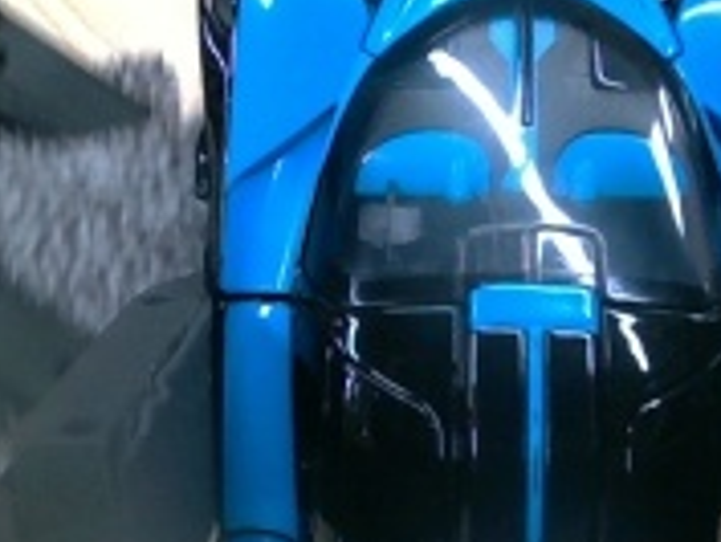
Q: Find out if point (564, 495) is farther than 3 centimetres from the camera
Write 1 for yes and 0 for no.
A: 1
Q: I need to know which is nearer the camera, point (71, 30) or point (230, 466).
A: point (230, 466)
Q: Point (604, 140) is how far from the camera in centimetres? Leave out the unit.
A: 7.6
